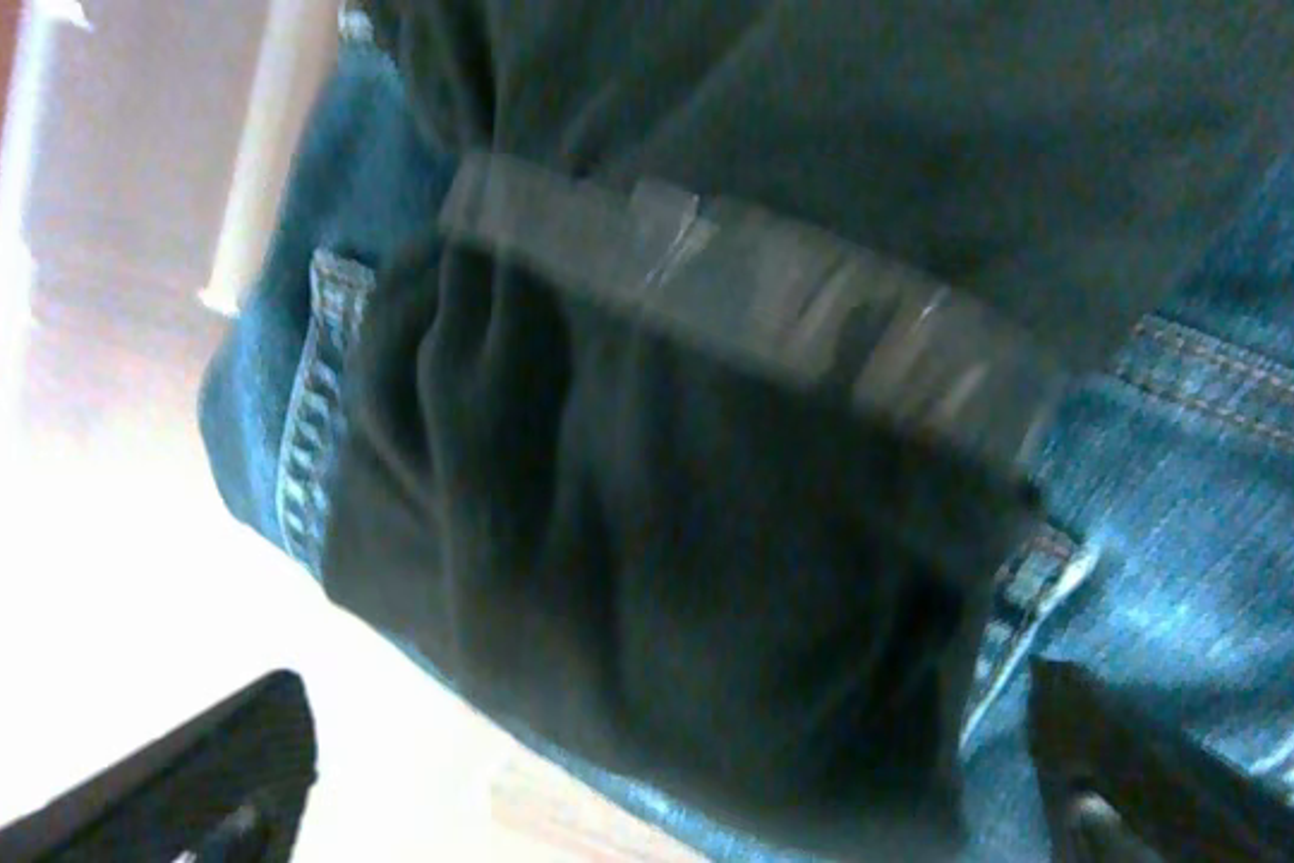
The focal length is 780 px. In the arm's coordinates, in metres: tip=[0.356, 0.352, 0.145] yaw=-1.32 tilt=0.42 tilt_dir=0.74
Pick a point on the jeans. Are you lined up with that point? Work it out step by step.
Jeans: pixel (1206, 578)
Where the gripper would land: (663, 662)
Offset right in the picture ≈ 0.078 m
Offset up in the picture ≈ 0.012 m
Picture right, in the arm's axes = (cos(yaw), sin(yaw)) = (cos(-1.32), sin(-1.32)) = (0.248, -0.969)
Picture up, in the arm's axes = (-sin(yaw), cos(yaw)) = (0.969, 0.248)
Move = offset right × picture right + offset up × picture up = 0.078 × (0.248, -0.969) + 0.012 × (0.969, 0.248) = (0.031, -0.073) m
Goal = tip + move = (0.356, 0.352) + (0.031, -0.073) = (0.387, 0.279) m
Distance to move = √(0.031² + (-0.073)²) = 0.079 m
Lined up (within 0.02 m)? 0.079 ≥ 0.02, so no
